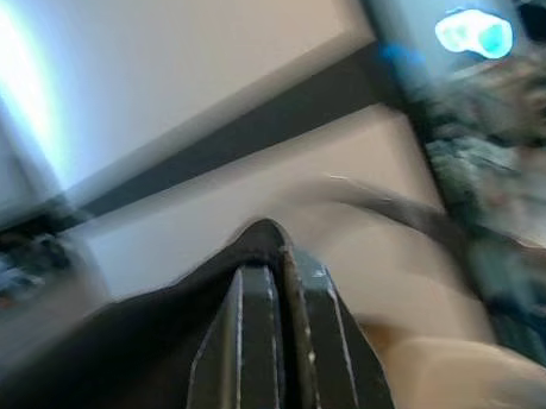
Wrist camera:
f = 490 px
(1) Camera-to-pixel (355, 358) range? Tell me briefly.
Solution: It's roughly 3.0 in from the lens.
(2) Which one's nearer, pixel (281, 233) or pixel (315, 351)? Tell me briefly.
Solution: It's pixel (315, 351).
(3) What depth would a depth sensor at the camera report for pixel (330, 357)? Tell me briefly.
Solution: About 2.8 in.
(4) How much distance separates the camera from pixel (302, 313)? Tell me briefly.
Solution: It's roughly 3.1 in from the lens.
(5) What distance is there between pixel (315, 351) and pixel (281, 233)? Tell me briefly.
Solution: Around 1.7 in, point to point.
